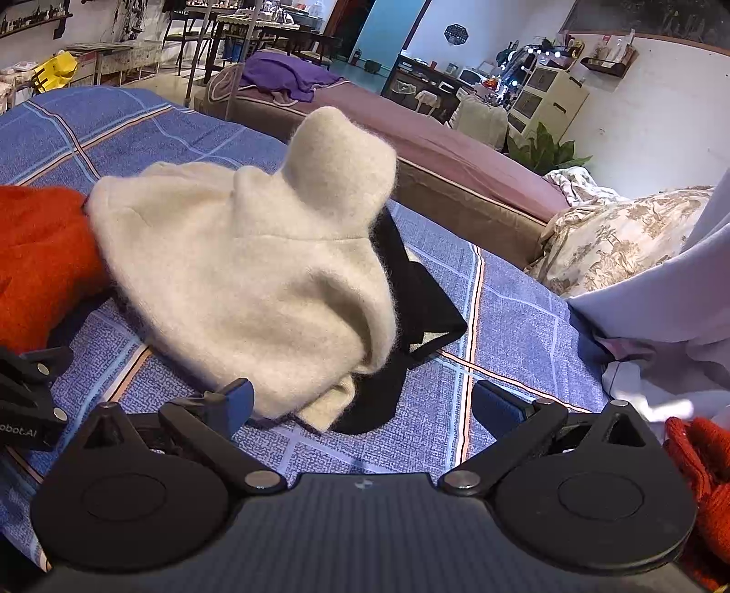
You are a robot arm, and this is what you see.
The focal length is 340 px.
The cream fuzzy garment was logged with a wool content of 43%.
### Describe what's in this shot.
A black two-finger gripper faces a cream fuzzy garment with black fabric under it on a blue plaid cover, with orange-red fabric at the sides and a cluttered room with another bed behind.

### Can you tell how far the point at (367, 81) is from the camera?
approx. 402.7 cm

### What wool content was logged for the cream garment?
43% wool

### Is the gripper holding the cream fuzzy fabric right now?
No, the gripper's fingers are open and the cream fabric is lying on the bed in front of them.

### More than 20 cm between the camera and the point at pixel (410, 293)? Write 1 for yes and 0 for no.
1

